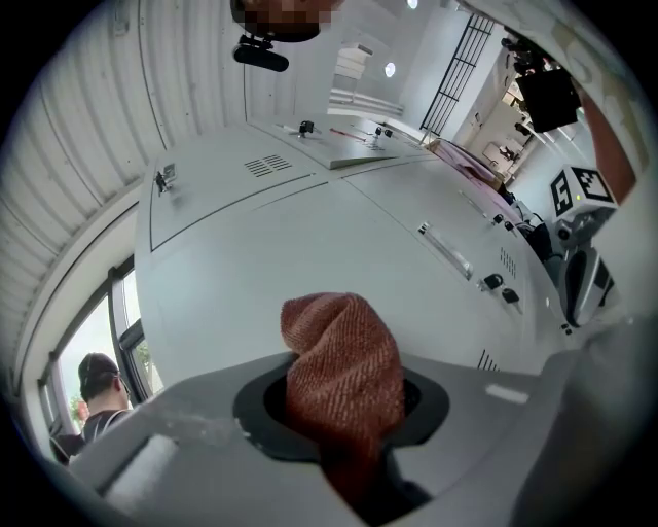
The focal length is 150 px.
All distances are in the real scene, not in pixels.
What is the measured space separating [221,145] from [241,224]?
0.820ft

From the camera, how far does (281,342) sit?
0.10 m

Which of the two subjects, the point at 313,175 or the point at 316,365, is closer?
the point at 316,365

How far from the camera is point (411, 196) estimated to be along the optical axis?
22.9cm

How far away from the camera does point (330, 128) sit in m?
0.34

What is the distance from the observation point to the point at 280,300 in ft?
0.38

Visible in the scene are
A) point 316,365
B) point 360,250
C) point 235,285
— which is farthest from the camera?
point 360,250

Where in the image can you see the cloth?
(342, 376)

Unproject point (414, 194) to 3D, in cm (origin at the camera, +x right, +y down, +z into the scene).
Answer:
(14.3, -12.6, 23.5)

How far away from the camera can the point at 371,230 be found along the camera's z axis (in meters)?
0.17

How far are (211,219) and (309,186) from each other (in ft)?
0.41

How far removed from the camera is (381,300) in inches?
5.20

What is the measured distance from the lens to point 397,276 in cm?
14.7

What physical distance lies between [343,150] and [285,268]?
27.7cm

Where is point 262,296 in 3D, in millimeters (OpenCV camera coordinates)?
(-55, 24, 115)

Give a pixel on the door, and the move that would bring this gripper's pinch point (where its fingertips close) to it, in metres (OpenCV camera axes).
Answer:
(308, 237), offset (-0.031, -0.082, 0.040)

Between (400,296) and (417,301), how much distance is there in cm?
2.0

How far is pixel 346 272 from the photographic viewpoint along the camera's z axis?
0.14 meters

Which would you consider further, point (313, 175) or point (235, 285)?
point (313, 175)
